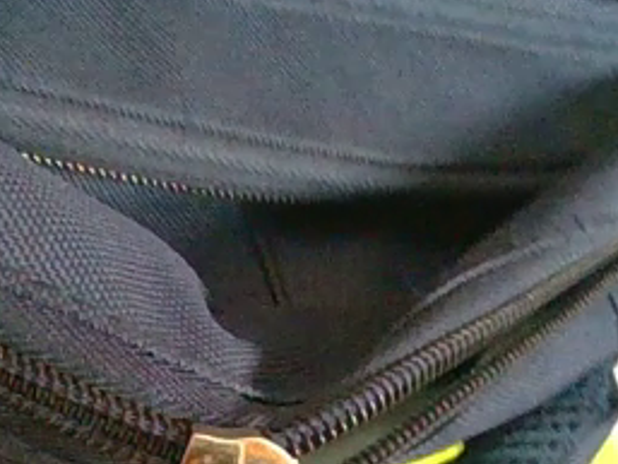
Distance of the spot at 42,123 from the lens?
0.124 metres

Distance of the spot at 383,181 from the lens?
0.161 metres

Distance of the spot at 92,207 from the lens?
0.105 metres

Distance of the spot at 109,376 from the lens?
0.099 metres

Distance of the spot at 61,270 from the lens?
0.097 metres

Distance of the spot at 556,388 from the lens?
0.153 metres

